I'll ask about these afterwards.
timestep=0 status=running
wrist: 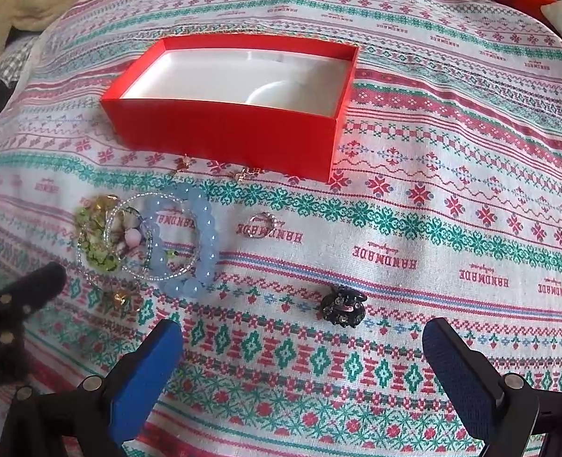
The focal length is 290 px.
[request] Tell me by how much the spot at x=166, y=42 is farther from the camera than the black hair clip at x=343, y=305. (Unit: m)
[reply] 0.068 m.
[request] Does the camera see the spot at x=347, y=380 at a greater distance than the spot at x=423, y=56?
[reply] No.
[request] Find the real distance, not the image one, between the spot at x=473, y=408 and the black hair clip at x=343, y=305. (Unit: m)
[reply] 0.089 m.
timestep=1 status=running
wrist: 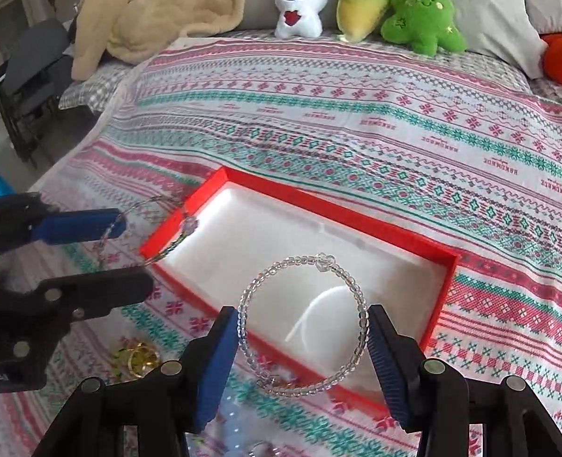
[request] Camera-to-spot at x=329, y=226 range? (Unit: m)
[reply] 0.180 m.
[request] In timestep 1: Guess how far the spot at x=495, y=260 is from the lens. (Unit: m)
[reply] 0.170 m.
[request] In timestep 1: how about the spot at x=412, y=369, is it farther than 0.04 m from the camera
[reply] Yes.
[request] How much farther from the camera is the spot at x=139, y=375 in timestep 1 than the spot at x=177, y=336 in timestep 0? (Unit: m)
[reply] 0.073 m.
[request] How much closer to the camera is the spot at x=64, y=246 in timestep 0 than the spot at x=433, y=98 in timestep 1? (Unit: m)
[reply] 0.108 m.
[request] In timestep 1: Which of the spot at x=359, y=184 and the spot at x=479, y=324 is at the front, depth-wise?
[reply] The spot at x=479, y=324.
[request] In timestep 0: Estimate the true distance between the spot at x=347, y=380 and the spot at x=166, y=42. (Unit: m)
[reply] 0.296 m.
